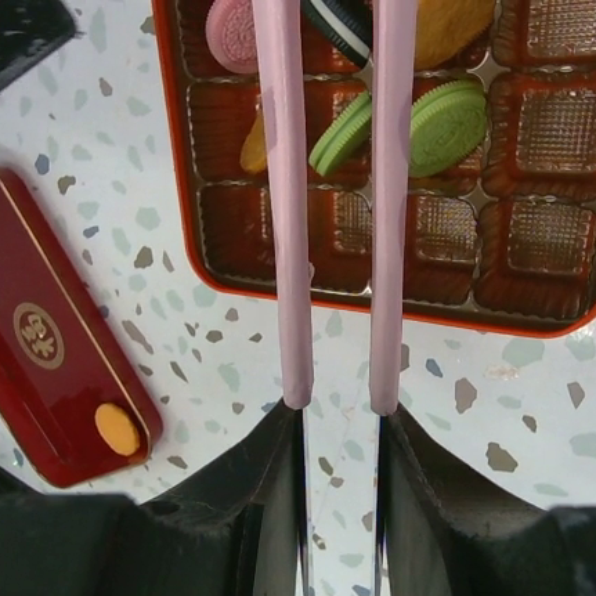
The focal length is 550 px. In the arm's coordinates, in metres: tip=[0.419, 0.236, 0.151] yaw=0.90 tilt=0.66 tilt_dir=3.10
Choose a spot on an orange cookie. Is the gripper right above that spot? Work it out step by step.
Orange cookie: at (448, 24)
Going straight down, the gripper lands at: (425, 323)
Offset right in the image ≈ 0.000 m
Offset up in the image ≈ 0.106 m
Image right, in the arm's axes = (cos(yaw), sin(yaw)) = (cos(0.90), sin(0.90)) = (0.622, 0.783)
Image up, in the arm's axes = (-sin(yaw), cos(yaw)) = (-0.783, 0.622)
Move = offset right × image right + offset up × image up = 0.000 × (0.622, 0.783) + 0.106 × (-0.783, 0.622) = (-0.083, 0.066) m
Target = tip + move = (0.419, 0.236) + (-0.083, 0.066) = (0.336, 0.302) m
Distance to move = √((-0.083)² + 0.066²) = 0.106 m
Lined up (within 0.02 m)? 0.106 ≥ 0.02, so no
